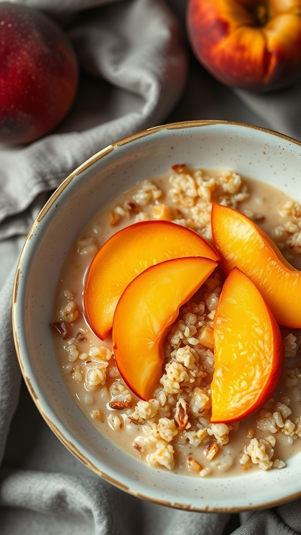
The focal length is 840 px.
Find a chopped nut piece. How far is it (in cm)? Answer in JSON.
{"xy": [182, 414], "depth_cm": 37.5}
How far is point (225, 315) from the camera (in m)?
0.375
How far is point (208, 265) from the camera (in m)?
0.379
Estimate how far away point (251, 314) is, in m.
0.370
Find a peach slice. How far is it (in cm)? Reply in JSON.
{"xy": [244, 351], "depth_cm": 36.8}
